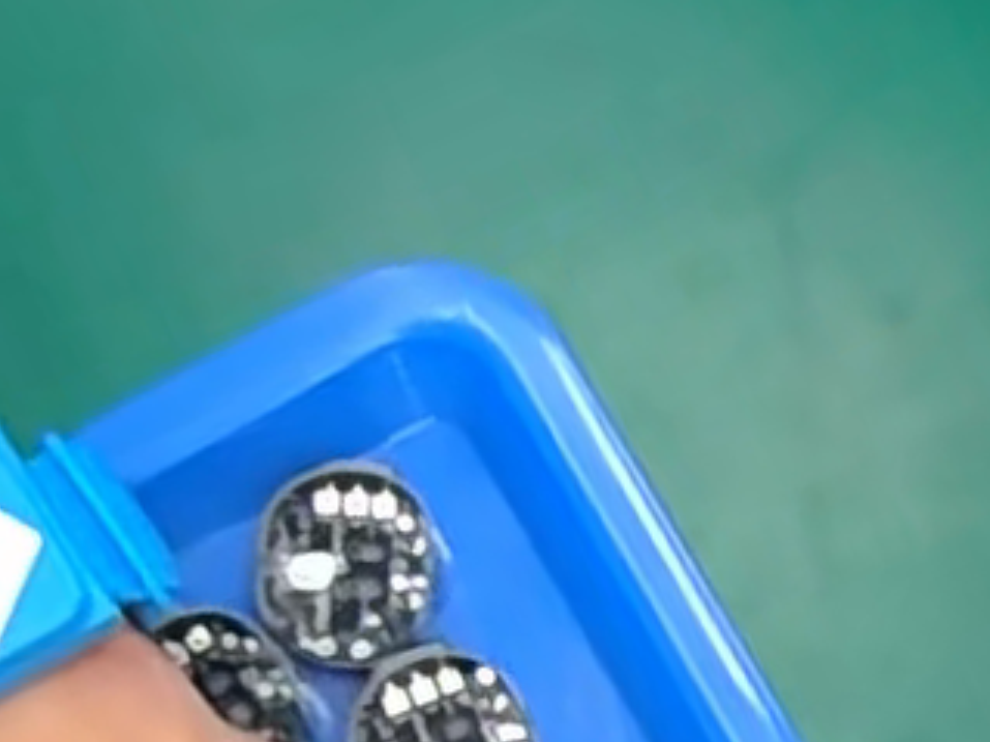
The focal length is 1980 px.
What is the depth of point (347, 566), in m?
0.28
